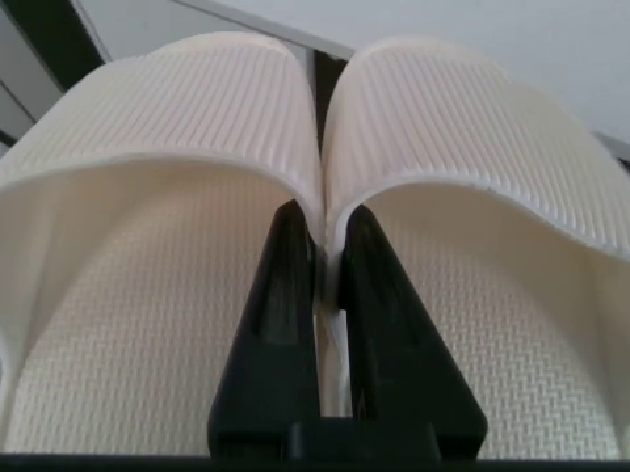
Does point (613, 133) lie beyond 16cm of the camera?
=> yes
